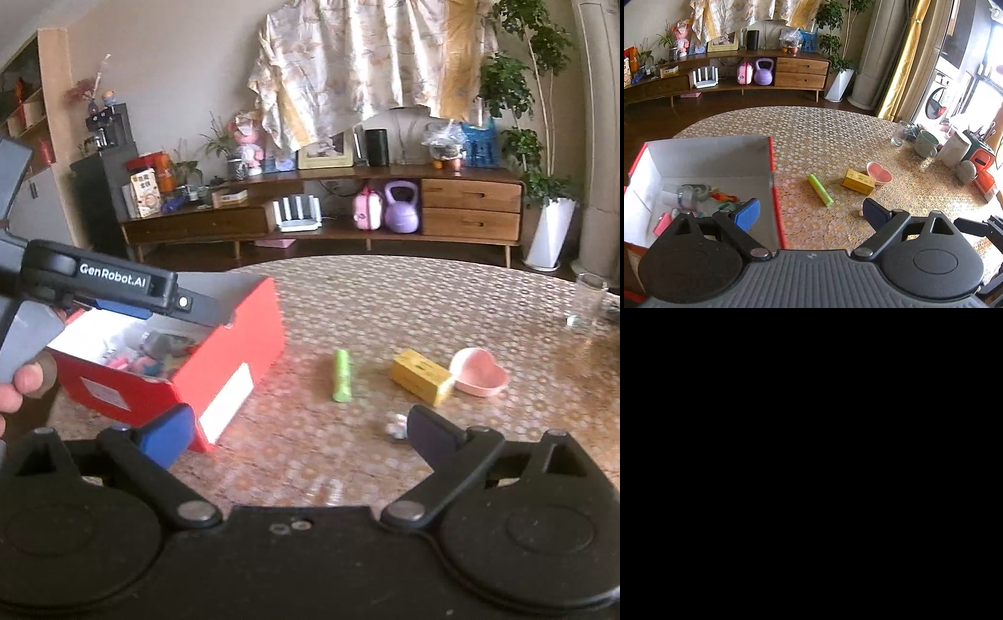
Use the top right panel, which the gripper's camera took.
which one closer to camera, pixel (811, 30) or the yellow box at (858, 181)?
yellow box at (858, 181)
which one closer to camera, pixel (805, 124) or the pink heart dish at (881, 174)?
pink heart dish at (881, 174)
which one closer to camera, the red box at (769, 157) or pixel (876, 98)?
red box at (769, 157)
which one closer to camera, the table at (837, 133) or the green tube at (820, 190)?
green tube
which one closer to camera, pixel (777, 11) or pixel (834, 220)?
pixel (834, 220)
